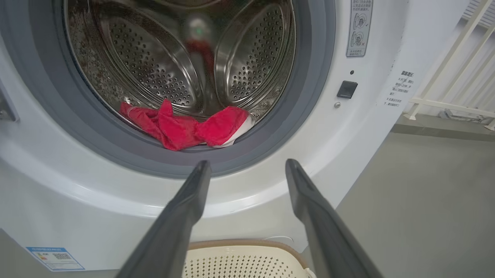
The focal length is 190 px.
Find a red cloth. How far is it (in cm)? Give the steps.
Location: (178, 130)
Opposite edges: (131, 121), (235, 131)
Size in the image = √((235 − 131)² + (131 − 121)²) = 104 px
True size ≈ 16.8 cm
Depth = focal length × true size / size in the image = 190 × 16.8 / 104 = 30.7 cm
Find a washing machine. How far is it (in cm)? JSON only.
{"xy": [339, 54], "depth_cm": 21.3}
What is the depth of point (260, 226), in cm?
37.1
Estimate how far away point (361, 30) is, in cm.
20.0
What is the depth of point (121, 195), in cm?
28.1
